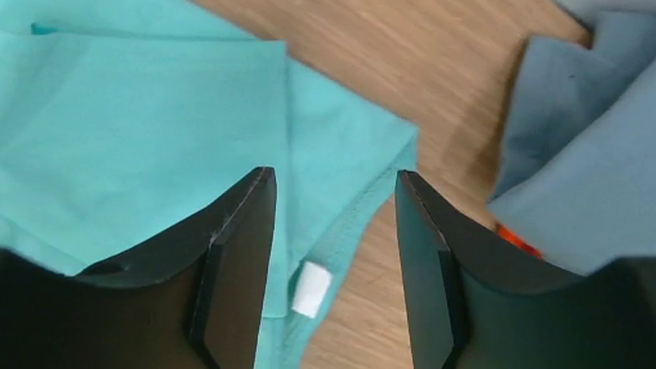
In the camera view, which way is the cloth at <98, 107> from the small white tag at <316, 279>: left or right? left
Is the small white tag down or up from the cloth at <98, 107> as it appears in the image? down
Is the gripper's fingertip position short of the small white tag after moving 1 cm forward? yes
